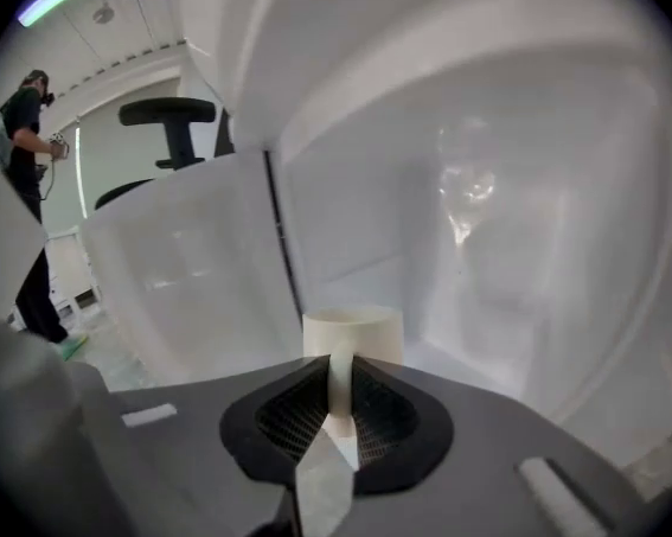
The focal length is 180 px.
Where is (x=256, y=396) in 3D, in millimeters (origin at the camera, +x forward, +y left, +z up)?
(61, 33, -52)

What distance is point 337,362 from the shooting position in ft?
0.330

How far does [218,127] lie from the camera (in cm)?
77.2

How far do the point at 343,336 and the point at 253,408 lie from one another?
0.065 meters

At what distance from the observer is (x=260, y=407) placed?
0.055 metres

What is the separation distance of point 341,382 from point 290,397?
0.125 ft

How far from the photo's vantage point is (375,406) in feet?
0.251

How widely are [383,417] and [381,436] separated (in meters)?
0.012

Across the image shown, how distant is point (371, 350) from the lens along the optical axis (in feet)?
0.348

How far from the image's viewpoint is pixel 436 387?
0.066m

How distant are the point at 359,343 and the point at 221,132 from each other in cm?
125.9

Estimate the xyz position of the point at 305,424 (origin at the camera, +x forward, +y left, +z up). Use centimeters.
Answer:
(8.0, 1.8, -8.6)

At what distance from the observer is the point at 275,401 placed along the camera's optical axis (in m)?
0.063

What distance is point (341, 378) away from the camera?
0.322 feet

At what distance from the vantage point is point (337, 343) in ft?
0.352

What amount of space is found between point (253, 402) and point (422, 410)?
6.5cm

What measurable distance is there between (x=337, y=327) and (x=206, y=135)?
246.8 centimetres

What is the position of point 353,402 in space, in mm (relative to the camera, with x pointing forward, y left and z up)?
(95, -10, -83)
